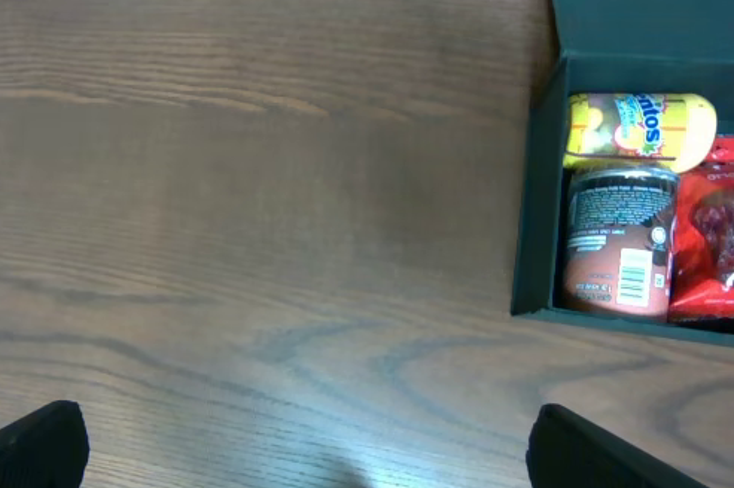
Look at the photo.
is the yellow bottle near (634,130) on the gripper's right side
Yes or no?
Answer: Yes
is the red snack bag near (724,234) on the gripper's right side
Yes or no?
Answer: Yes
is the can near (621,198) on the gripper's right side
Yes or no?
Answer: Yes
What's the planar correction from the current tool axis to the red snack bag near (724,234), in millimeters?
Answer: Right by 290 mm, down by 58 mm
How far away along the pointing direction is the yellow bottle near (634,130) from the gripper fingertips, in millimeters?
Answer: 271 mm
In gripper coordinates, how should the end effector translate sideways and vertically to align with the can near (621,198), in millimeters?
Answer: Right by 214 mm, down by 34 mm
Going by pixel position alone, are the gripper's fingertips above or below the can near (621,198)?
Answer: Below
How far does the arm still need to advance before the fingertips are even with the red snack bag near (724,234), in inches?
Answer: 9.1 in
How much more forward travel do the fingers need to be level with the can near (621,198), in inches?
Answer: 9.3 in
